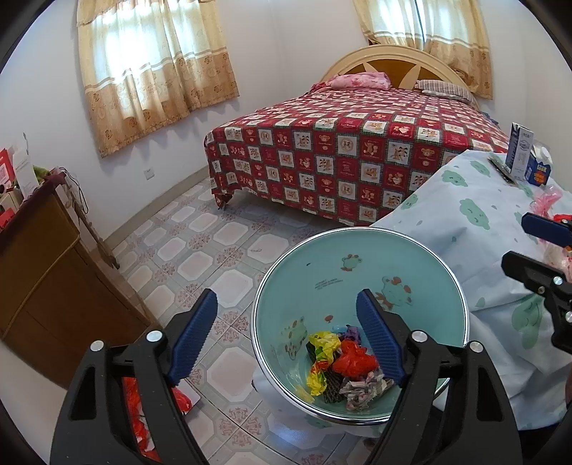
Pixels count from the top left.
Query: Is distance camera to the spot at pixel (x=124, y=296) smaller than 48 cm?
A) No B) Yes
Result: A)
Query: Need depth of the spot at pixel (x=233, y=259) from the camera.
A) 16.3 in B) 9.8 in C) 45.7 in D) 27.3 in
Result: C)
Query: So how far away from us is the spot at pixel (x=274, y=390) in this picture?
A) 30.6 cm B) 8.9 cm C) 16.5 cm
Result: A)
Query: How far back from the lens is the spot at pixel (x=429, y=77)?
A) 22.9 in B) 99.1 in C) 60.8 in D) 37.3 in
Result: C)
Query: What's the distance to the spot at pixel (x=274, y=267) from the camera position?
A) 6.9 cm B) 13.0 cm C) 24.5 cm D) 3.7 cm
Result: C)
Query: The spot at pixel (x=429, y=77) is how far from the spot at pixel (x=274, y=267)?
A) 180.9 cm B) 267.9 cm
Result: B)
